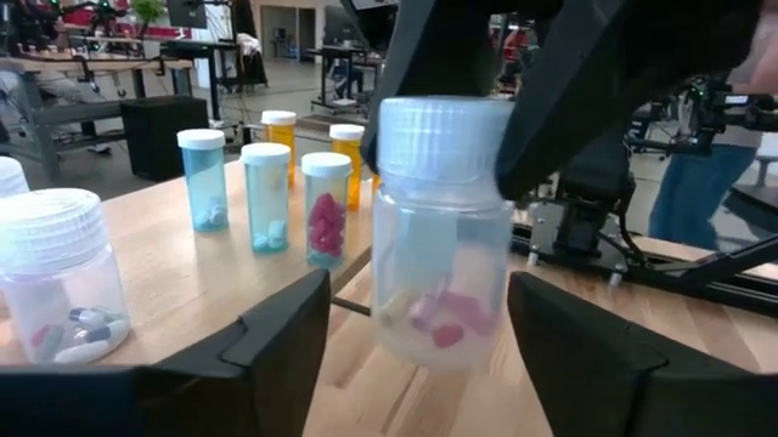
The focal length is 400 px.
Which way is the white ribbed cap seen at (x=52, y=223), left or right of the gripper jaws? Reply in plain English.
My answer: left.
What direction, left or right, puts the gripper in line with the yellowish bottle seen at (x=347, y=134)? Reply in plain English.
I'd say left.
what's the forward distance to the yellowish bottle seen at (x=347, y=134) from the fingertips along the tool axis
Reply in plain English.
It's 0.20 m.
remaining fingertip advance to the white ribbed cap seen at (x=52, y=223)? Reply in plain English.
That'd be 0.04 m.
